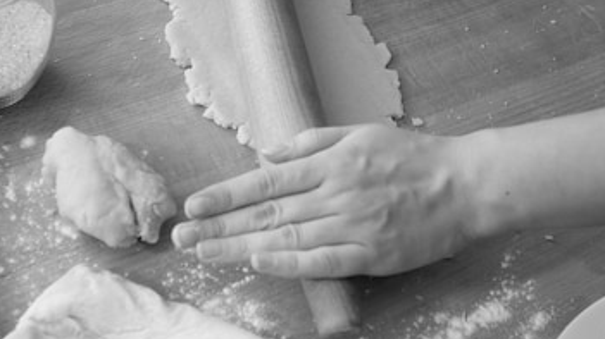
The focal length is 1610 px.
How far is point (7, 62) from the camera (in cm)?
98.5
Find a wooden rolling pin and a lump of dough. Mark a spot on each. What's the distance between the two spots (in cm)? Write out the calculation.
Wooden rolling pin: pixel (269, 55), depth ≈ 101.2 cm
Lump of dough: pixel (106, 188), depth ≈ 94.0 cm
Gap across the image ≈ 12.3 cm
Depth gap = 101.2 - 94.0 = 7.2 cm
Total distance = √(gap across the image² + depth gap²) = √(12.3² + 7.2²) = 14.3 cm
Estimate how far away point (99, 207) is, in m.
0.933
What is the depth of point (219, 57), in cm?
105.1
